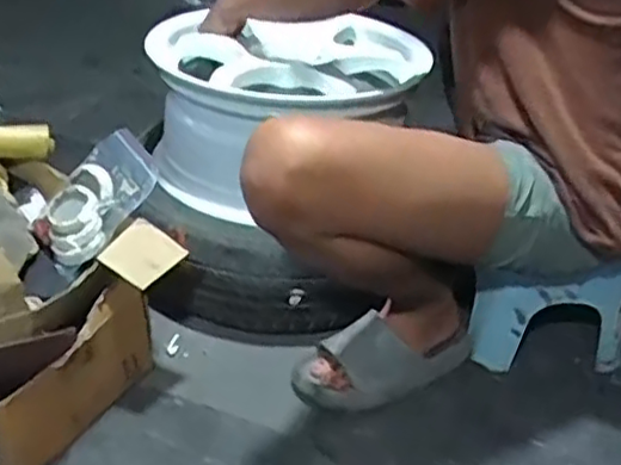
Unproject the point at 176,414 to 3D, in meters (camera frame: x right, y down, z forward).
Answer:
(-0.183, 0.249, 1.053)

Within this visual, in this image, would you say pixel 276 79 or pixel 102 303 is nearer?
pixel 102 303

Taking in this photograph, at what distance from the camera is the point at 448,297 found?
106.8 cm

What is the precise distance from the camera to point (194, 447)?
1.009 metres

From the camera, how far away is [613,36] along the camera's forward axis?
0.840 m

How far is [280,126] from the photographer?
0.743 m

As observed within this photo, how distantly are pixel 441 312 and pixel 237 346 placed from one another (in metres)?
0.310

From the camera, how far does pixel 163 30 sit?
121.3cm

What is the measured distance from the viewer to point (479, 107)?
3.321ft

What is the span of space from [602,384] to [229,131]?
0.651 meters

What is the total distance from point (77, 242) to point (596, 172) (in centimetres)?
65.9

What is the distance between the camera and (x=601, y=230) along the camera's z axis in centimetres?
90.6

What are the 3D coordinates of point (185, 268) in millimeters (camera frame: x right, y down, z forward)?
(-184, 54, 1135)

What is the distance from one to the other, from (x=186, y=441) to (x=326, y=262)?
344 millimetres

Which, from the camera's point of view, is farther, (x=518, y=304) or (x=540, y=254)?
(x=518, y=304)

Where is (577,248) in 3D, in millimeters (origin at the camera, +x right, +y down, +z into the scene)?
(325, 20, 925)

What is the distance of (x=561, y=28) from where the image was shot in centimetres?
89.6

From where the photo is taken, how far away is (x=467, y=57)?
41.22 inches

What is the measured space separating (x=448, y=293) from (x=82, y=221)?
0.504 m

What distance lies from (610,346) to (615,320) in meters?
0.050

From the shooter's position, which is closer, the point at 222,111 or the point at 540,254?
the point at 540,254
